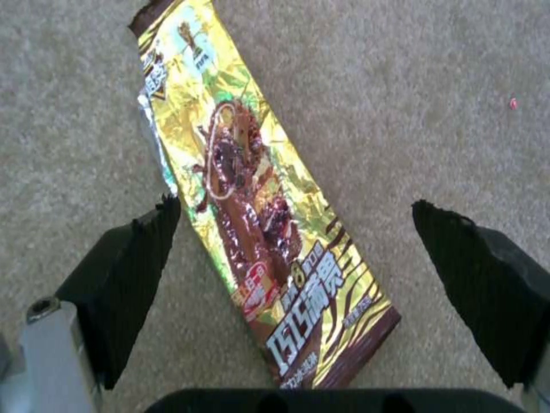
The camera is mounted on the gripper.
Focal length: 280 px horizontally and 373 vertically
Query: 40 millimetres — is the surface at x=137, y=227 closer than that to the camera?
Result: no
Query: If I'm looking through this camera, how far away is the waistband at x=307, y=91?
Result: I can't spot any waistband.
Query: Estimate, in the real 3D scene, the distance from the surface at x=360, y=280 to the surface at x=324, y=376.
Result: 47 millimetres
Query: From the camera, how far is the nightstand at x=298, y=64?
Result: This photo doesn't show any nightstand.
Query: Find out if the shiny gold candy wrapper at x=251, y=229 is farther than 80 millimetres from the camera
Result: yes
